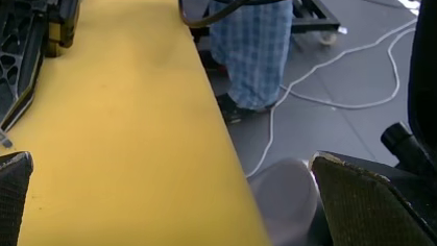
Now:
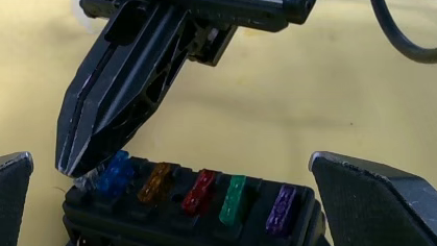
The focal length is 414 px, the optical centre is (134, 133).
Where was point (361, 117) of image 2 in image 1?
[38, 156]
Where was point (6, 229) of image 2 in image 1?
on the gripper
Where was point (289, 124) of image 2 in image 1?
out of view
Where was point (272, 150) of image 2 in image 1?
out of view
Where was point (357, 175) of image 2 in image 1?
on the gripper
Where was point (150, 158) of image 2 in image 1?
out of view
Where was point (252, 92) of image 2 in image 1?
out of view
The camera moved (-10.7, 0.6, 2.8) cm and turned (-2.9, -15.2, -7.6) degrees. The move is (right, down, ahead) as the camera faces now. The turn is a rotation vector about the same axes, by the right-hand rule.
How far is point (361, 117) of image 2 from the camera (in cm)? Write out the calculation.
In image 1: (38, 156)
Lens distortion: small
With the camera's turn undone = (38, 156) rotated by (2.9, 15.2, 7.6) degrees = (149, 129)
Disparity in x = 149 − 361 = -212 px
Pixels from centre = 149 − 134 = 15 px
Depth = (focal length × move right − pixels from centre × move ahead) / disparity = (414 × (-10.7) − 15 × 2.8) / (-212) = (-4429.8 − 42) / (-212) = -4471.8 / (-212) = 21.1 cm
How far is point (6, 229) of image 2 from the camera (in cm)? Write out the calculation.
In image 1: it moves with the camera, so can't triangulate
Depth ≈ 8.5 cm
